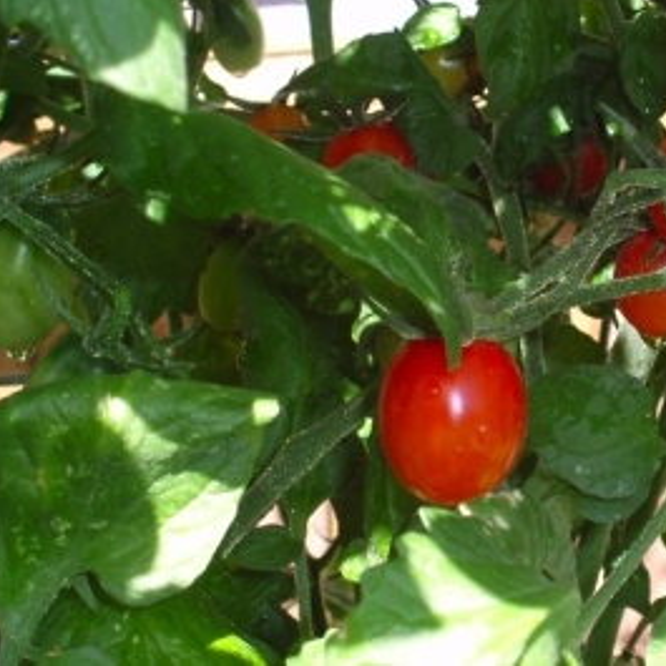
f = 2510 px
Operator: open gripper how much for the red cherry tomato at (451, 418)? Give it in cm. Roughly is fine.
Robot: 3 cm
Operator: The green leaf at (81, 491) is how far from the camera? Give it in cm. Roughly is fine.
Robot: 49 cm
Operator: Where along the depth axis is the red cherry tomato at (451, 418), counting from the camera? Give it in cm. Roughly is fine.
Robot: 49 cm
